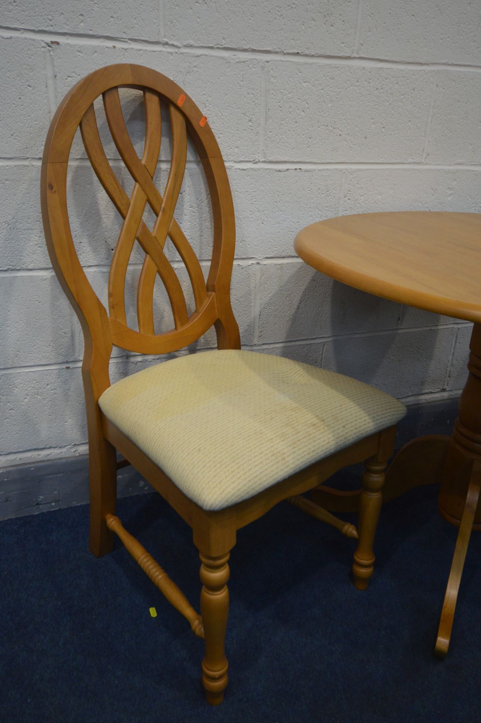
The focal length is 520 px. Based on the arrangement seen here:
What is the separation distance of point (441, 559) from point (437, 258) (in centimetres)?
77

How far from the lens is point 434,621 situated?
111 centimetres

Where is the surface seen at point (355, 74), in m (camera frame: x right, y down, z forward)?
(0.28, -0.70, 1.27)

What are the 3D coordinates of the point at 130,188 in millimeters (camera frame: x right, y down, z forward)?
(-254, -398, 1194)

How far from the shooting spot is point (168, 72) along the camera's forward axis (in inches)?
43.9

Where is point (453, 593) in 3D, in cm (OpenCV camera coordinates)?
(44, 48, 108)

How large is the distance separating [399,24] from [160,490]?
1.22 m

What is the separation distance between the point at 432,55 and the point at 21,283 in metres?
1.16

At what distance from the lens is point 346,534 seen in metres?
1.16

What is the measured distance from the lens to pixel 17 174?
3.57ft

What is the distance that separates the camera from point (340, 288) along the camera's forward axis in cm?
147

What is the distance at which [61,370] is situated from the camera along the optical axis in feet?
4.20

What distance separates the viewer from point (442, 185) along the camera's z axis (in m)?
1.47

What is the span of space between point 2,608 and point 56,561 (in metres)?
0.15

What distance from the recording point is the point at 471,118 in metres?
1.43

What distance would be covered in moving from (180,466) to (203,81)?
86cm

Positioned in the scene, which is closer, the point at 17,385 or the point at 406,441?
the point at 17,385

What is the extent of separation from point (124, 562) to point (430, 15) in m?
1.53

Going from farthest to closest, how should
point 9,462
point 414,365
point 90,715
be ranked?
point 414,365 → point 9,462 → point 90,715

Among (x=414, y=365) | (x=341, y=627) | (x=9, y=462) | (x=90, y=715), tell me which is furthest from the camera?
(x=414, y=365)

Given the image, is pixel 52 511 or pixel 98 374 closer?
pixel 98 374

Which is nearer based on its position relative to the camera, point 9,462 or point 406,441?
point 9,462

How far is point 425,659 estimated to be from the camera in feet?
3.37
